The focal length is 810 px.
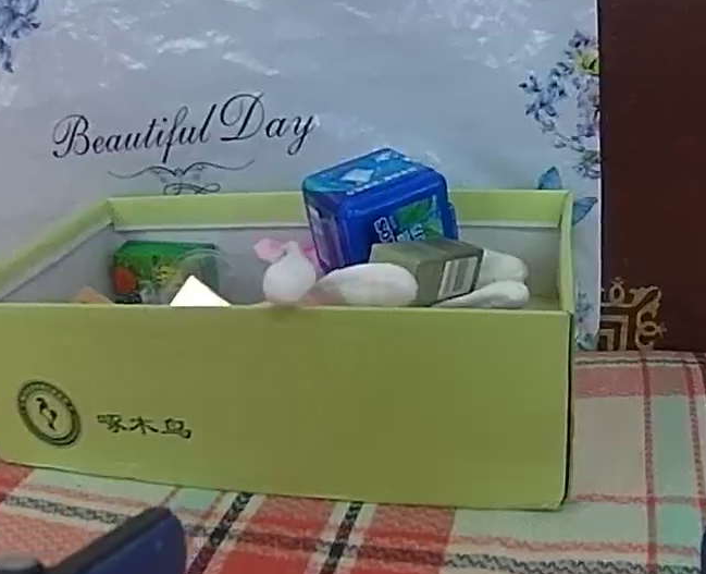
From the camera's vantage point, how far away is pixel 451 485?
12.16 inches

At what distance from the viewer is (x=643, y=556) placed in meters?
0.275

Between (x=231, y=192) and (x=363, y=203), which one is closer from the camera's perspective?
(x=363, y=203)

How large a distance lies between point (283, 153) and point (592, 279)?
0.184 m

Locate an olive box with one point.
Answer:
(425, 266)

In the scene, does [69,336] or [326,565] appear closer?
[326,565]

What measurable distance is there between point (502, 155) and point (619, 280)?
3.72 inches

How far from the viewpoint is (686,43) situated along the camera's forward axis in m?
0.374

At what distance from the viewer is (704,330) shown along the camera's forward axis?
42.2 centimetres

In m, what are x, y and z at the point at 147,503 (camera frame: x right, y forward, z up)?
(-0.090, 0.333, -0.092)

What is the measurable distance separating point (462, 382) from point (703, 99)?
8.38 inches

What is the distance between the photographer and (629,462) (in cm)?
32.8

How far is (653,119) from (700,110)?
0.083 ft

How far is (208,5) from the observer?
1.398ft

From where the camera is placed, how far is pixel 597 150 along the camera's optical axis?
403 mm

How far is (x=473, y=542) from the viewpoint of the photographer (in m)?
0.295

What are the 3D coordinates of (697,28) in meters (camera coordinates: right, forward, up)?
(0.172, 0.370, 0.133)

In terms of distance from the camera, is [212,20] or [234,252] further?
[234,252]
